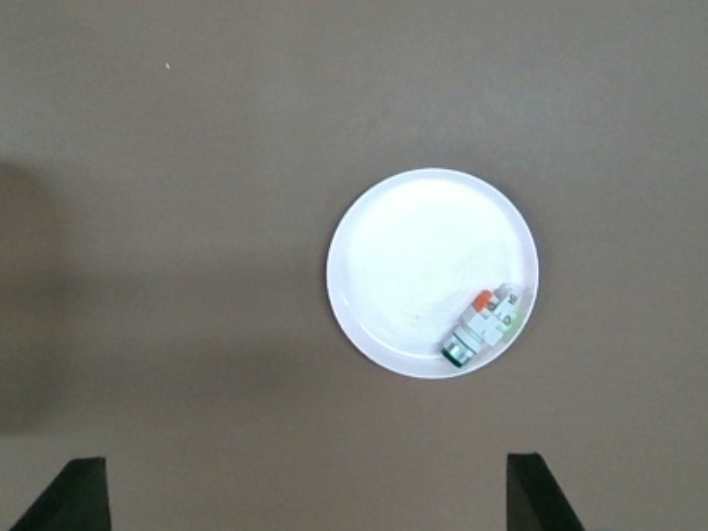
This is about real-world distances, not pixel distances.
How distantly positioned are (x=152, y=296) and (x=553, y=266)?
361 millimetres

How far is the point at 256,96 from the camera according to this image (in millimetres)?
590

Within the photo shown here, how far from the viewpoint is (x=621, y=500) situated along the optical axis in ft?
2.06

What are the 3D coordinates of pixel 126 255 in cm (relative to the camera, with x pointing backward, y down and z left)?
(-61.2, -0.9, 20.6)

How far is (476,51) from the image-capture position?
0.58m

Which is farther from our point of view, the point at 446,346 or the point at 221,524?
the point at 221,524

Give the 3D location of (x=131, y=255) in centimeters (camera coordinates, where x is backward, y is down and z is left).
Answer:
(-61.2, -0.9, 20.1)

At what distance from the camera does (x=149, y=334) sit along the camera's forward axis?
620 millimetres

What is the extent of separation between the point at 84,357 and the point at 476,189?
38.6 centimetres

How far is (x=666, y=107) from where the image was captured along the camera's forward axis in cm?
58.3

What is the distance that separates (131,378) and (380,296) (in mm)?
240

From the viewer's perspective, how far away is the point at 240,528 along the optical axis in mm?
642

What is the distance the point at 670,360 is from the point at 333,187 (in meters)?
0.34

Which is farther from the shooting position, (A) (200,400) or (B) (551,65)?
(A) (200,400)

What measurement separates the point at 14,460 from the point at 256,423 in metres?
0.23

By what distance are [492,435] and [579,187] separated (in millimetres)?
237

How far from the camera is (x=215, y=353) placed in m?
0.62

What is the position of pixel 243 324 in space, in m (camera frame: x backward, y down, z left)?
(-0.617, 0.052, 0.100)

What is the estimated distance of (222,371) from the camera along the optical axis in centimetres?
62.3

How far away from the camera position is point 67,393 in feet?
2.06

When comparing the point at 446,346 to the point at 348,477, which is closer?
the point at 446,346
